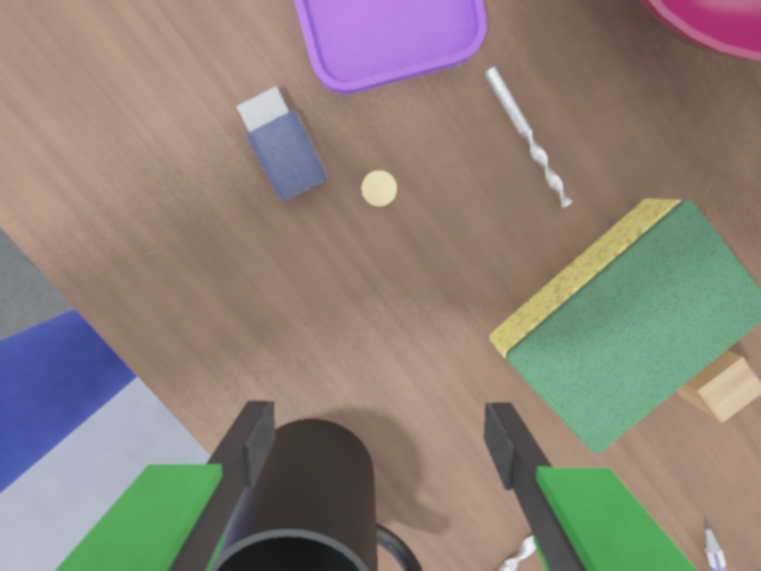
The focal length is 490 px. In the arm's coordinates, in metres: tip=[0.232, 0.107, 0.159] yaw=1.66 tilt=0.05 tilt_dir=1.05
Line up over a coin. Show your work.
Coin: pixel (378, 188)
Spot straight below the gripper: (372, 326)
Offset right in the picture ≈ 0.003 m
Offset up in the picture ≈ 0.075 m
Picture right, in the arm's axes = (cos(yaw), sin(yaw)) = (cos(1.66), sin(1.66)) = (-0.089, 0.996)
Picture up, in the arm's axes = (-sin(yaw), cos(yaw)) = (-0.996, -0.089)
Move = offset right × picture right + offset up × picture up = 0.003 × (-0.089, 0.996) + 0.075 × (-0.996, -0.089) = (-0.075, -0.004) m
New position = tip + move = (0.232, 0.107) + (-0.075, -0.004) = (0.157, 0.103) m
Distance to move = √((-0.075)² + (-0.004)²) = 0.075 m
Lined up already (within 0.02 m)? 0.075 ≥ 0.02, so no
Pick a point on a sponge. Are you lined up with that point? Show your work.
Sponge: pixel (631, 320)
Spot straight below the gripper: (372, 326)
Offset right in the picture ≈ 0.126 m
Offset up in the picture ≈ 0.014 m
Picture right, in the arm's axes = (cos(yaw), sin(yaw)) = (cos(1.66), sin(1.66)) = (-0.089, 0.996)
Picture up, in the arm's axes = (-sin(yaw), cos(yaw)) = (-0.996, -0.089)
Move = offset right × picture right + offset up × picture up = 0.126 × (-0.089, 0.996) + 0.014 × (-0.996, -0.089) = (-0.025, 0.124) m
New position = tip + move = (0.232, 0.107) + (-0.025, 0.124) = (0.207, 0.231) m
Distance to move = √((-0.025)² + 0.124²) = 0.126 m
Lined up (within 0.02 m)? 0.126 ≥ 0.02, so no
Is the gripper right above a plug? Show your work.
Plug: pixel (281, 145)
Spot straight below the gripper: (372, 326)
Offset right in the picture ≈ -0.045 m
Offset up in the picture ≈ 0.095 m
Picture right, in the arm's axes = (cos(yaw), sin(yaw)) = (cos(1.66), sin(1.66)) = (-0.089, 0.996)
Picture up, in the arm's axes = (-sin(yaw), cos(yaw)) = (-0.996, -0.089)
Move = offset right × picture right + offset up × picture up = -0.045 × (-0.089, 0.996) + 0.095 × (-0.996, -0.089) = (-0.091, -0.053) m
New position = tip + move = (0.232, 0.107) + (-0.091, -0.053) = (0.141, 0.054) m
Distance to move = √((-0.091)² + (-0.053)²) = 0.105 m
Lined up (within 0.02 m)? 0.105 ≥ 0.02, so no
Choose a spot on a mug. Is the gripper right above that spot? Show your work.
Mug: pixel (313, 503)
Spot straight below the gripper: (372, 326)
Offset right in the picture ≈ -0.026 m
Offset up in the picture ≈ -0.056 m
Picture right, in the arm's axes = (cos(yaw), sin(yaw)) = (cos(1.66), sin(1.66)) = (-0.089, 0.996)
Picture up, in the arm's axes = (-sin(yaw), cos(yaw)) = (-0.996, -0.089)
Move = offset right × picture right + offset up × picture up = -0.026 × (-0.089, 0.996) + (-0.056) × (-0.996, -0.089) = (0.058, -0.021) m
New position = tip + move = (0.232, 0.107) + (0.058, -0.021) = (0.290, 0.086) m
Distance to move = √(0.058² + (-0.021)²) = 0.062 m
Lined up (within 0.02 m)? 0.062 ≥ 0.02, so no
